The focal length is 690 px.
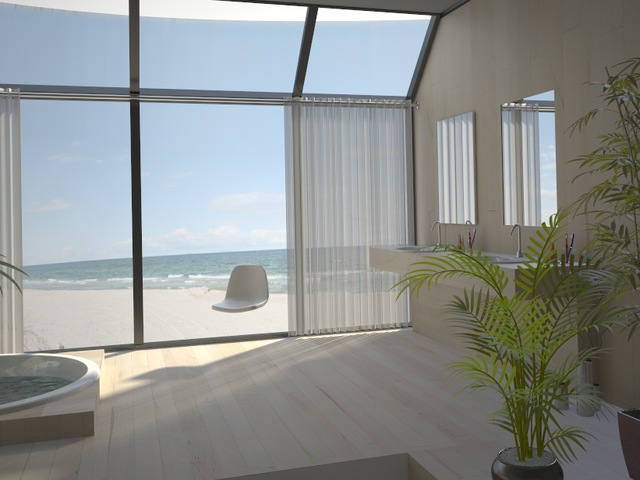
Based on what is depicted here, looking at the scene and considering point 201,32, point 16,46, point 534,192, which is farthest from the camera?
point 201,32

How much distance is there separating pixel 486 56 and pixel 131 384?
134 inches

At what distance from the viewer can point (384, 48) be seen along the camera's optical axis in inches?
634

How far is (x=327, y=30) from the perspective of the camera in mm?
16091

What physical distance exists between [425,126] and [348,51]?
10.6 metres

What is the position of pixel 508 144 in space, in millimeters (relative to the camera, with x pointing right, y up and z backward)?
(1330, 672, -4781)

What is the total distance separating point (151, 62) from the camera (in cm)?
1564

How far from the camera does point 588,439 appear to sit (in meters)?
3.31

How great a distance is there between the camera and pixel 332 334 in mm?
6204

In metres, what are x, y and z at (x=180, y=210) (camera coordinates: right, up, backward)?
(-3.19, 0.68, -15.94)

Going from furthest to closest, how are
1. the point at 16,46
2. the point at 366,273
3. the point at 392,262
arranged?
the point at 16,46
the point at 366,273
the point at 392,262

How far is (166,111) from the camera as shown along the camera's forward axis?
51.7 feet

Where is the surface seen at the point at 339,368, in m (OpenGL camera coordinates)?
(0.14, -0.90, -4.91)

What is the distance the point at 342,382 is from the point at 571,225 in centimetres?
175

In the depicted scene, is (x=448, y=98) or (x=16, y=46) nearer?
(x=448, y=98)

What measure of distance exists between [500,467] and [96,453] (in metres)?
1.92

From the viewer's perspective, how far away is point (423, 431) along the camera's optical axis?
11.6 feet

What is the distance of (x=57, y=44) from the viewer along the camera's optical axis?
1496cm

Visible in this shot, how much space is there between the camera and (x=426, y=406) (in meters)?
3.95

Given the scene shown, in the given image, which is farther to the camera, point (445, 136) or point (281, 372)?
point (445, 136)

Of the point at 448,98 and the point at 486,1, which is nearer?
the point at 486,1

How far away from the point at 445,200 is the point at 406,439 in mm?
2740

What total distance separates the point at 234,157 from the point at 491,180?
11629 mm
